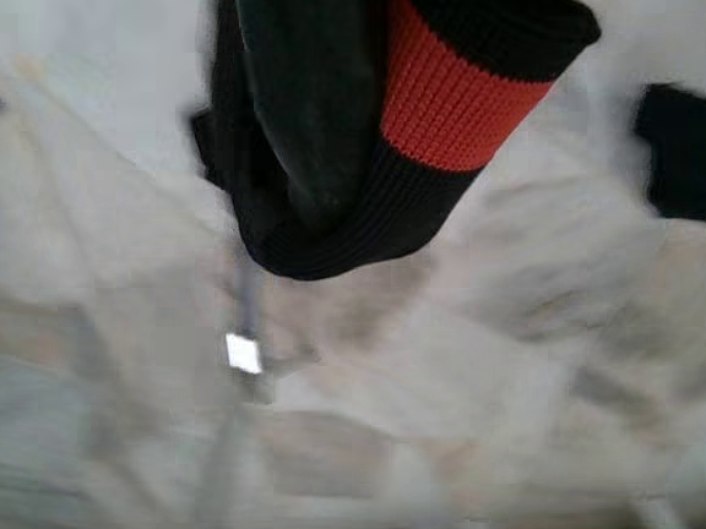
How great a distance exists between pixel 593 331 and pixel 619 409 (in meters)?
0.197

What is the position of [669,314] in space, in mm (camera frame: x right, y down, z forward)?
(550, 86, 850)

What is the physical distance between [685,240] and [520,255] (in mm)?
270

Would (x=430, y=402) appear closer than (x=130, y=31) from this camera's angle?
No

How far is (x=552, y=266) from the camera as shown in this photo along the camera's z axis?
81.0 cm

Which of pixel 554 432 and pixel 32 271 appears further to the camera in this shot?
pixel 554 432

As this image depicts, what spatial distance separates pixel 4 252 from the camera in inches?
31.01

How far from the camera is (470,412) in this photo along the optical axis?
36.55 inches

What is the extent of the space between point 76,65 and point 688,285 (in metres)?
0.990

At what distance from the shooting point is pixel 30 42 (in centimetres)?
62.8

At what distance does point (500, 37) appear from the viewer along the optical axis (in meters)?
0.059

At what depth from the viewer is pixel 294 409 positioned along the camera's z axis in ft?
3.000

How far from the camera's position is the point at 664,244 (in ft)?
2.617

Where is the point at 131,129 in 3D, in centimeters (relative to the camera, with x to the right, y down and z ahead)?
(-30.4, -18.7, 67.8)

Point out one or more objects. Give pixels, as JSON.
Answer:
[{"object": "red band", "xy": [449, 85]}]

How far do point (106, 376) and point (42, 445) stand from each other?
237mm

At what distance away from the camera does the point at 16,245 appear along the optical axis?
2.561 ft
